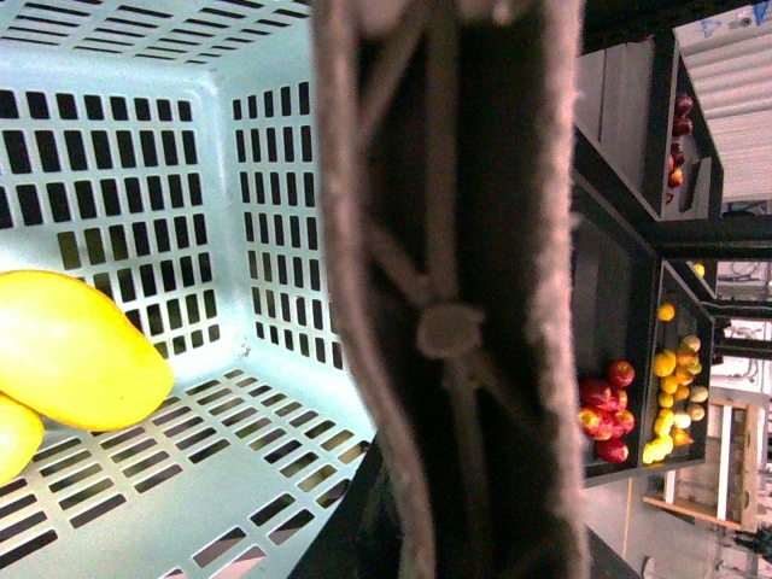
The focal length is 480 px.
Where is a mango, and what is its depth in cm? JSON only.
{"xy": [74, 349], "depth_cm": 22.2}
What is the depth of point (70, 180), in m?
0.265
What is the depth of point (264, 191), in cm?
31.7
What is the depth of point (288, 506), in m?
0.246
